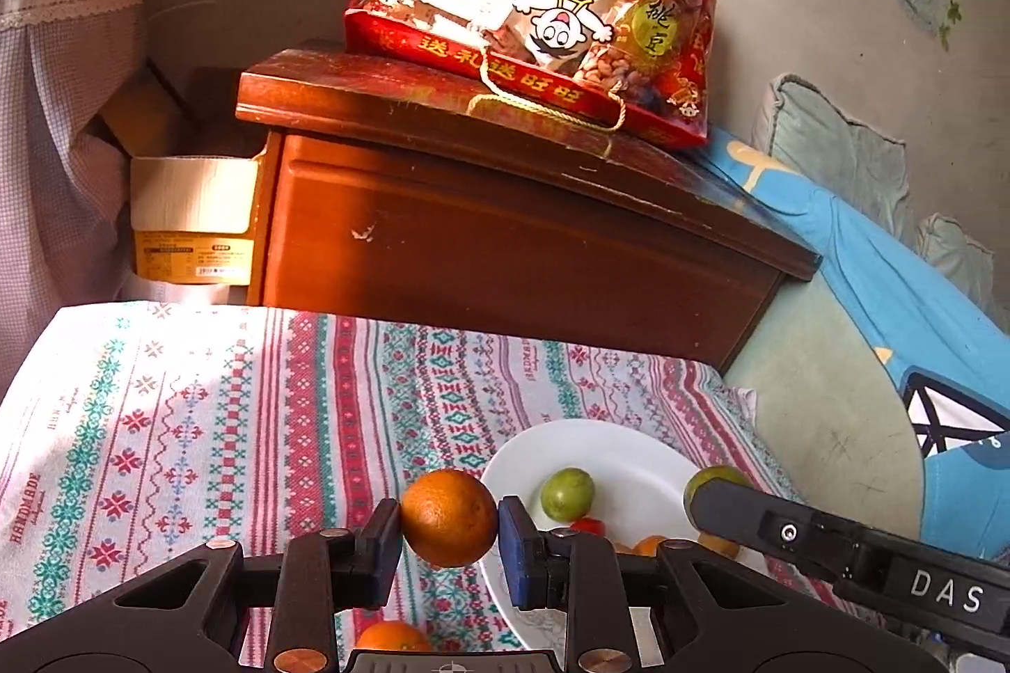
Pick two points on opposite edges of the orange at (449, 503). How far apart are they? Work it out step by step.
Actual span ≈ 2.8 cm
Edge pixels: (449, 469), (449, 567)
Apparent span = 567 - 469 = 98 px
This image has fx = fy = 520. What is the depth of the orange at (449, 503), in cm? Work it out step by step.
Distance from the camera = focal length · actual span / apparent span = 520 · 2.8 / 98 = 14.9 cm
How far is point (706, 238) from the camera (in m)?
0.371
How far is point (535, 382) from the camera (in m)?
0.384
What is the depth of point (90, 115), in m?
0.313
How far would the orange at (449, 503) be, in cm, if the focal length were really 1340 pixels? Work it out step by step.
Distance from the camera = focal length · actual span / apparent span = 1340 · 2.8 / 98 = 38.3 cm
